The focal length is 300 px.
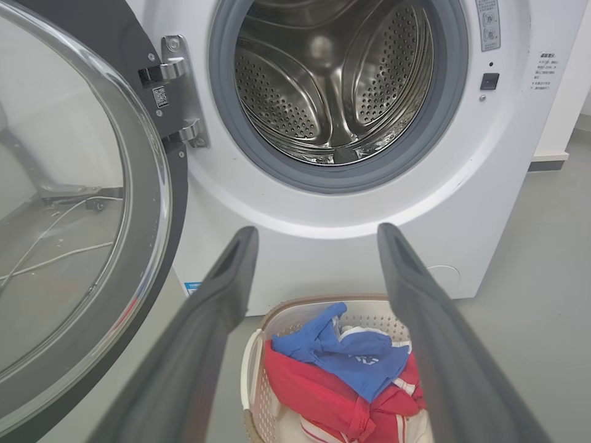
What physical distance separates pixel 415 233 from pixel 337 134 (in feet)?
1.32

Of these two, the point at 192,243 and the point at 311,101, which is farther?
the point at 311,101

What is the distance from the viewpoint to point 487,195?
460 mm

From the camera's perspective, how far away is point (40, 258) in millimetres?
280

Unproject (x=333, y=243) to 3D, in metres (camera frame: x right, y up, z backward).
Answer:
(0.065, -0.038, -0.523)

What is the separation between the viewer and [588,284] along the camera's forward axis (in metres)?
0.64

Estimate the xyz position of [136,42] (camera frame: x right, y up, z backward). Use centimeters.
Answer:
(-16.0, 18.1, -31.4)

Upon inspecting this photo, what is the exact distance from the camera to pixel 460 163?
0.45 meters

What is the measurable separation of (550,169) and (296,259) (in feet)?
3.83

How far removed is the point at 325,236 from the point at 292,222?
6.1 cm

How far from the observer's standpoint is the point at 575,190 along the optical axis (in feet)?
3.10

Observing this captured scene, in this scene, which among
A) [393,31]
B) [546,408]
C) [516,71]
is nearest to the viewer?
[516,71]

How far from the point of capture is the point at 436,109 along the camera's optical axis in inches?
15.94

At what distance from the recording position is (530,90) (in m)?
0.36

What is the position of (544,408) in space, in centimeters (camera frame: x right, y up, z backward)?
(42.2, -32.1, -46.1)

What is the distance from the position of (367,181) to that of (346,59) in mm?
417

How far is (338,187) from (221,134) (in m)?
0.19

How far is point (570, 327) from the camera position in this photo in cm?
56.9

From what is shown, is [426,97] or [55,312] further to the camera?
[426,97]

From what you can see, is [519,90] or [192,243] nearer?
[519,90]

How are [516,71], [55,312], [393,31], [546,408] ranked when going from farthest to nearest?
[393,31] > [546,408] > [516,71] > [55,312]

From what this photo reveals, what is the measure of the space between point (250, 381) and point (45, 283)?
0.28 meters

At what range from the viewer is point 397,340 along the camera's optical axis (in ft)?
1.82
